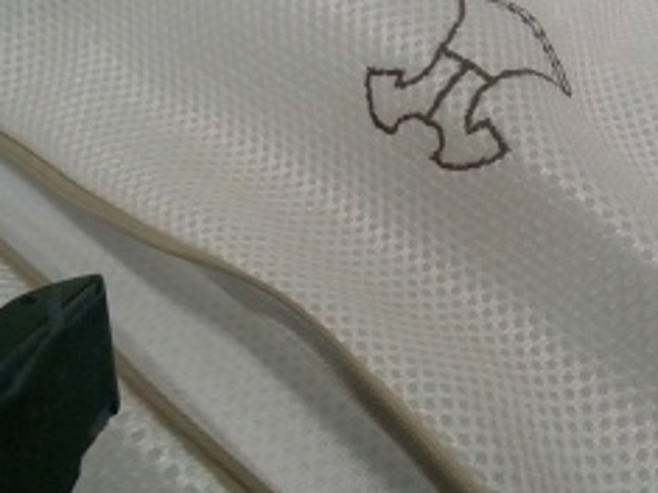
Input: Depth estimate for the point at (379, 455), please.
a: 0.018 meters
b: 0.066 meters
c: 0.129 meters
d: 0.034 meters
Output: c: 0.129 meters
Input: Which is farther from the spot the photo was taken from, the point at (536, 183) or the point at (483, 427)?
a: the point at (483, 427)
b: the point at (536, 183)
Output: b: the point at (536, 183)
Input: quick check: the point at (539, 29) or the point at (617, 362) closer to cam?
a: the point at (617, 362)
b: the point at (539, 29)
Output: a: the point at (617, 362)
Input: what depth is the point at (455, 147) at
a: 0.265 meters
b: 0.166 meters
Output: b: 0.166 meters
